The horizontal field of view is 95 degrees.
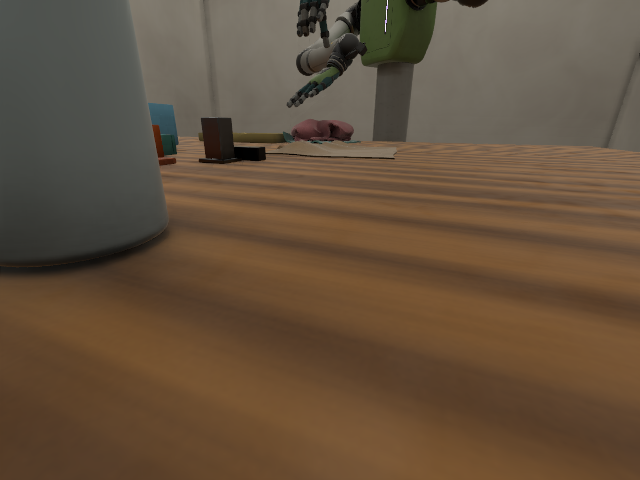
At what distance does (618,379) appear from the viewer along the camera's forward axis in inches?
2.41

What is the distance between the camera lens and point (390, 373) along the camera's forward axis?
0.205 feet

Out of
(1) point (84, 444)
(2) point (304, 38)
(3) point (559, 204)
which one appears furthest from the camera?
(2) point (304, 38)

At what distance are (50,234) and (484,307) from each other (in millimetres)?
143

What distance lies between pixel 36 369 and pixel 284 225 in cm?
10.8

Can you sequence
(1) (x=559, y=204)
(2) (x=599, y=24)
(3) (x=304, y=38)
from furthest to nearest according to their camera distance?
(3) (x=304, y=38) > (2) (x=599, y=24) > (1) (x=559, y=204)

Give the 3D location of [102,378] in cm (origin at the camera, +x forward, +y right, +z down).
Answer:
(6.1, -4.5, 2.8)

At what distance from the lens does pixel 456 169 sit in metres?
0.371

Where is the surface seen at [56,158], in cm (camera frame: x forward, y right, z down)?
(9.6, -8.6, -2.7)

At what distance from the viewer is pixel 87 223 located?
0.348ft

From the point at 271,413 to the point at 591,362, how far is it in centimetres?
7.0

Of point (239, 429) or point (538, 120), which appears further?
point (538, 120)

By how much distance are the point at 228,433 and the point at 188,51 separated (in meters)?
2.991

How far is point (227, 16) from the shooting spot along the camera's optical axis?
2418 mm

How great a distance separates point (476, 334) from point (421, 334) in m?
0.014

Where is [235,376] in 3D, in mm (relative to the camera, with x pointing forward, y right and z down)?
(61, -18, 28)

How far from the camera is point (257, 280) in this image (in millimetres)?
100

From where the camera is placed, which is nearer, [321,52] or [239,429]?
[239,429]

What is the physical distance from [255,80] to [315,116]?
621 mm

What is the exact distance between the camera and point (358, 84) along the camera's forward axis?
2.226 meters

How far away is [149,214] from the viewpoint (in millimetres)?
126

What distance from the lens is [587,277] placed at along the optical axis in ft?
0.339
